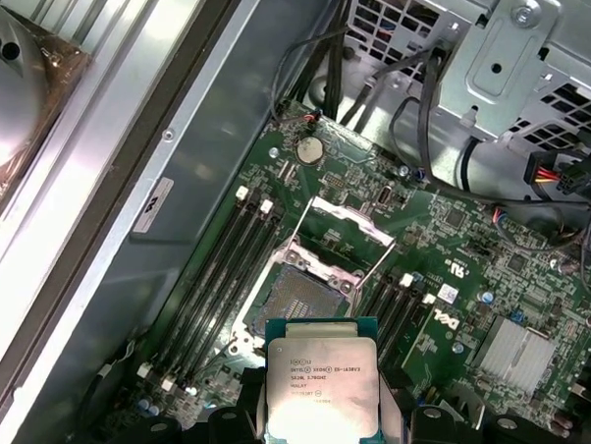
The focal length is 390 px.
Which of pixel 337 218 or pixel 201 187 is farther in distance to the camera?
pixel 337 218

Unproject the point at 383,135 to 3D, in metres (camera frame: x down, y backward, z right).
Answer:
(-0.070, -0.315, 0.071)

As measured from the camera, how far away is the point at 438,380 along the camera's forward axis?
0.289m

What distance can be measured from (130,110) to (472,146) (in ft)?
0.914

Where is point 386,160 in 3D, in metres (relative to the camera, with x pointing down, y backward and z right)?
(-0.047, -0.300, 0.070)

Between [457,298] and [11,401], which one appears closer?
[11,401]

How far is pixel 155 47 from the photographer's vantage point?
0.326 m

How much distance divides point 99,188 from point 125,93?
0.675 ft

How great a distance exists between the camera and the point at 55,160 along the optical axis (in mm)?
321

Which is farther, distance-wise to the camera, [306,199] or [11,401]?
[306,199]

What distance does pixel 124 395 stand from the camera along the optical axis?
0.292 m

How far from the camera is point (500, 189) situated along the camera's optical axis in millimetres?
311

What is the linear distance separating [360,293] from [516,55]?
18.2 centimetres

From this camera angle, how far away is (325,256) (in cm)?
29.5

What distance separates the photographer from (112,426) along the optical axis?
0.291 meters

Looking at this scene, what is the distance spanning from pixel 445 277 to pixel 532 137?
12.8 cm

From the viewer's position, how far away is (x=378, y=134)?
315mm

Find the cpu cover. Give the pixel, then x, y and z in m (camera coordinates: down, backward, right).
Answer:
(344, 231), at (0.007, -0.298, 0.037)
